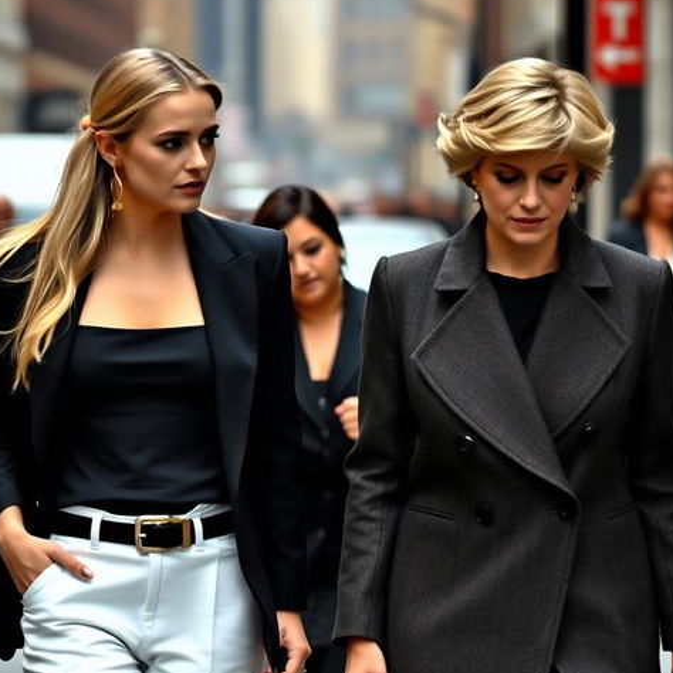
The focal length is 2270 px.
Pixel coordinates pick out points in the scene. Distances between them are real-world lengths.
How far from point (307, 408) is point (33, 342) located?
71.1 inches

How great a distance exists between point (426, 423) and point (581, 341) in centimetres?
29

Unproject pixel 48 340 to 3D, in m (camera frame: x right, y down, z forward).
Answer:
(-0.50, 0.01, 3.97)

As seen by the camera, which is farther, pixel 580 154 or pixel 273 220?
pixel 273 220

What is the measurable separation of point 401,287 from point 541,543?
519 mm

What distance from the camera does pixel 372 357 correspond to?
390 centimetres

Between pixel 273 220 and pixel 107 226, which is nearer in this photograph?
pixel 107 226

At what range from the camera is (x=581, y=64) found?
568 inches

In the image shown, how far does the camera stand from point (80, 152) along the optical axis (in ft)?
13.4

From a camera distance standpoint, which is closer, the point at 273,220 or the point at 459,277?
the point at 459,277

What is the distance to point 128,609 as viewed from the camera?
393 cm

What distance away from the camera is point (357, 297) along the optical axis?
595 cm

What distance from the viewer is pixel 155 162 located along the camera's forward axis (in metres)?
3.93

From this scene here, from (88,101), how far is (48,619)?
958mm

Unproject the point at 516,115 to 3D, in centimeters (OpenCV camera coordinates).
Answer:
(29, -36, 368)

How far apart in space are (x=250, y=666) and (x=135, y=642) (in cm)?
23

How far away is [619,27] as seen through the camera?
1946cm

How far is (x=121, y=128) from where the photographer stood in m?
3.95

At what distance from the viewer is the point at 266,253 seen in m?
4.17

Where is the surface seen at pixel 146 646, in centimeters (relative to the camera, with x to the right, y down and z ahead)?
(-33, 54, 393)

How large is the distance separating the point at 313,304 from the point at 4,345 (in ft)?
6.35
